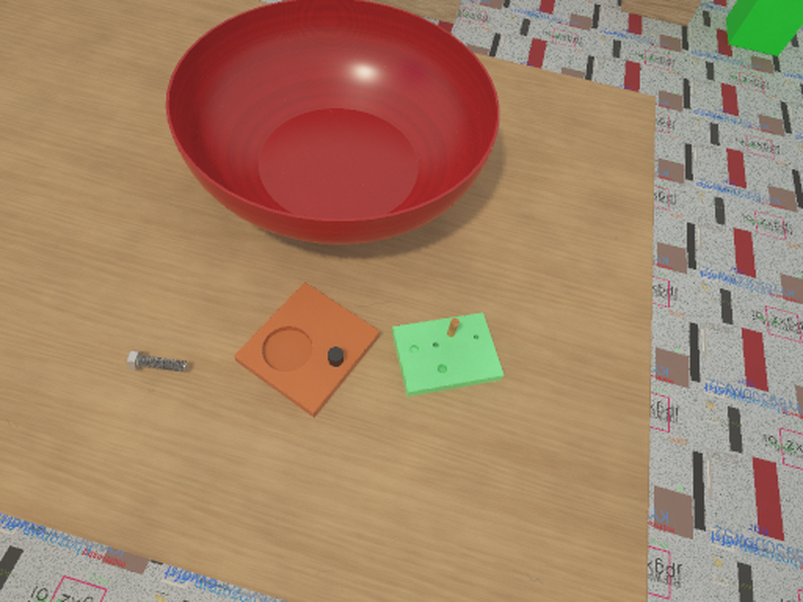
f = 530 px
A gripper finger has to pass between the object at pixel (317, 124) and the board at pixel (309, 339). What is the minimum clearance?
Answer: 3.1 cm
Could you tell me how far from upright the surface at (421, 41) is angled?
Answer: 12°
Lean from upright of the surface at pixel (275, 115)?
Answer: 60°
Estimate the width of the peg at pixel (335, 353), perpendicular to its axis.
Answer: 1.1 cm
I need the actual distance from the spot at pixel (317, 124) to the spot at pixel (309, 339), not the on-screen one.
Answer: 21.9 cm
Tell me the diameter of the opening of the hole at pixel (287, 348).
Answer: 3.4 cm
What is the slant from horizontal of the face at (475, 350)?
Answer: 0°
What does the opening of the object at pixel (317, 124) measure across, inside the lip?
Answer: 24.5 cm
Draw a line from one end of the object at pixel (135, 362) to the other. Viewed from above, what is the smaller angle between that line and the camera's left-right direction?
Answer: 6°
